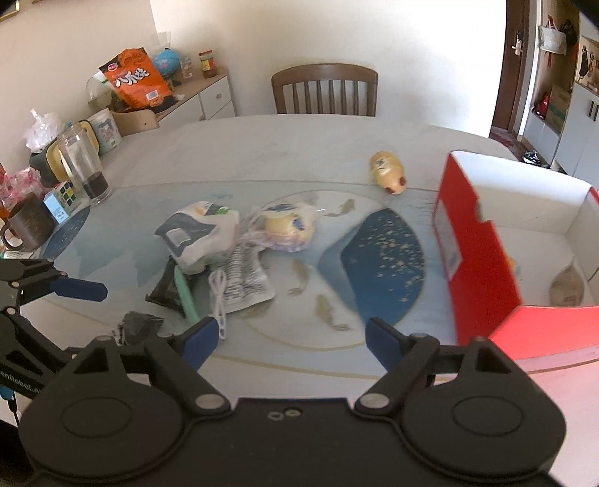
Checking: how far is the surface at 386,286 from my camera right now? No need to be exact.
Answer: Roughly 293 millimeters.
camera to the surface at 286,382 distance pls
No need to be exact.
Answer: Roughly 235 millimeters.
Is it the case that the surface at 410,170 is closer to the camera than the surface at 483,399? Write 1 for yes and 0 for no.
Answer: 0
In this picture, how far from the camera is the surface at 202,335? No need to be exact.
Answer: Roughly 113 millimeters.
